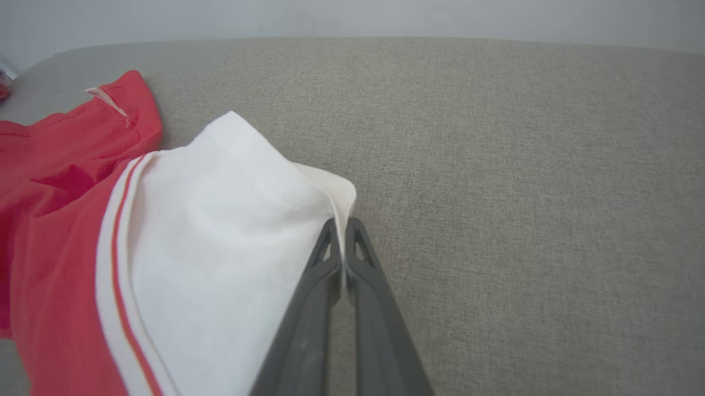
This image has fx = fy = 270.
How far away from the viewer does the spot at pixel column 630, row 372 sit? Reply in plain English.
=> Looks like 0.109 metres.
Compute the depth of the spot at pixel column 220, row 45 in camera coordinates. Reply in plain English.
=> That's 0.325 metres.
Going by depth from the camera, is the spot at pixel column 446, row 220 the nearer one relative to the spot at pixel column 489, row 323? (yes/no)
=> no
What's the straight distance from the spot at pixel column 382, row 249 over to the spot at pixel column 630, row 372? Reply in plain English.
=> I get 0.122 metres.
Please compute the straight-line distance between the spot at pixel column 228, row 32 and the spot at pixel column 489, row 323. Reply in plain English.
=> roughly 0.609 metres
Looking at this photo, what's the depth of the spot at pixel column 382, row 249? Reply in plain English.
=> It's 0.149 metres away.
If you stretched a string from the spot at pixel column 535, row 126 straight to the spot at pixel column 446, row 220, how long would it be? Reply in plain English.
=> About 0.100 metres.
What depth does the camera see the spot at pixel column 228, row 32 at? Reply in plain English.
=> Around 0.504 metres.
